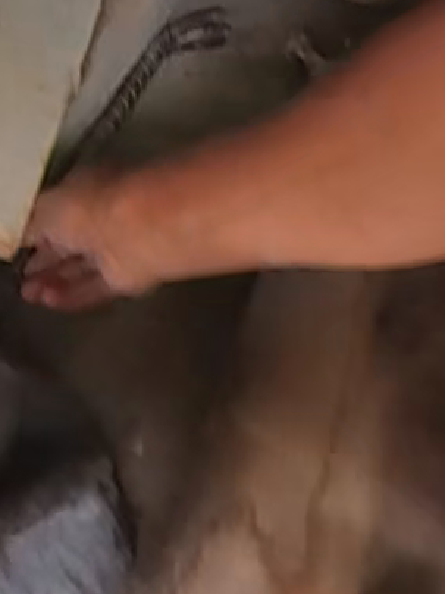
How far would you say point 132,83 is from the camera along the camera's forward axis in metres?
0.67

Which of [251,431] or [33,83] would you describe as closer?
[251,431]

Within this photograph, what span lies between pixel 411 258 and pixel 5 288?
0.32m

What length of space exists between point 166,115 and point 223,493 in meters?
0.34

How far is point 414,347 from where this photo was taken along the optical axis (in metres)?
0.49

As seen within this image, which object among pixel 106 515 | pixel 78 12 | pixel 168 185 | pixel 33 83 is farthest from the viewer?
pixel 78 12

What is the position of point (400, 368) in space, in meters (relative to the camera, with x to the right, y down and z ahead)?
(0.095, 0.036, 0.483)

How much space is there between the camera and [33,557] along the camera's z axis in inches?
17.91

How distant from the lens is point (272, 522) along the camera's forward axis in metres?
0.45

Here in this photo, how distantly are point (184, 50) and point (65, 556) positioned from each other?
0.43 metres

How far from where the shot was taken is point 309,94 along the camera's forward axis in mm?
370

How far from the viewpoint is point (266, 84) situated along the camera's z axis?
69.3 cm

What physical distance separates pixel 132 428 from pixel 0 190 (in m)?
0.18

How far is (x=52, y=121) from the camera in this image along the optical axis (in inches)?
22.12

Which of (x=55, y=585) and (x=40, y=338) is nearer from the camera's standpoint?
(x=55, y=585)

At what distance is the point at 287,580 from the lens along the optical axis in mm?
434

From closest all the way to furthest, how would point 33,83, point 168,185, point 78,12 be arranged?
1. point 168,185
2. point 33,83
3. point 78,12

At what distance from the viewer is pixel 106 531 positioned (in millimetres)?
484

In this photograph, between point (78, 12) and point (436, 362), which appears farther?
point (78, 12)

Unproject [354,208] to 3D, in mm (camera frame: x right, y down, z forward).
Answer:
(56, -38, 364)

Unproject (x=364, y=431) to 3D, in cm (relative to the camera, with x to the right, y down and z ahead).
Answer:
(7.3, 6.7, 46.9)

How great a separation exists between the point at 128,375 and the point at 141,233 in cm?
15.4

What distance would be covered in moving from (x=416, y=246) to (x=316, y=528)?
16.0cm
